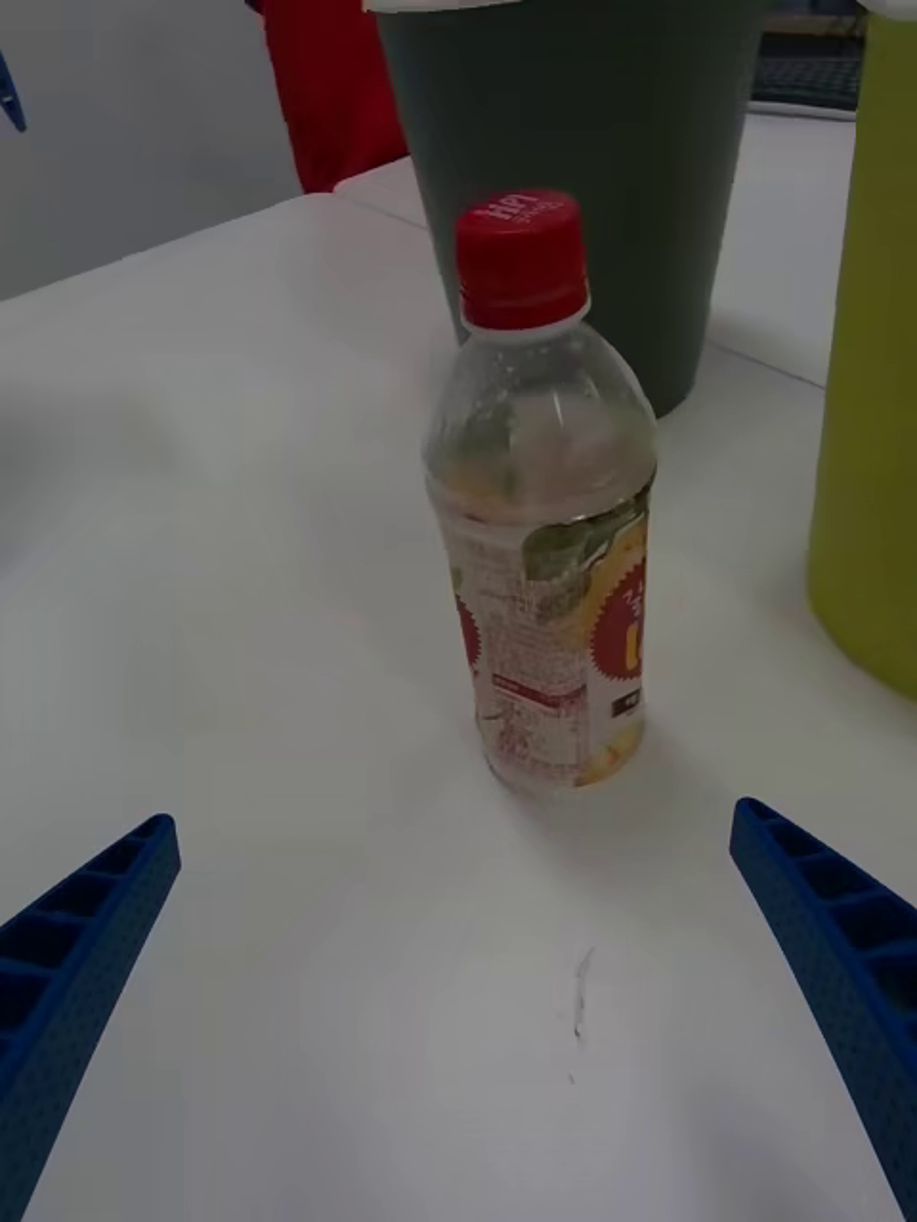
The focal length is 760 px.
Operator: Say the depth of the bottle @ (545, 505).
Options: 352mm | 201mm
Robot: 201mm
Operator: How wide is the bottle @ (545, 505), for grasping purposes?
Options: 124mm | 63mm
Robot: 63mm
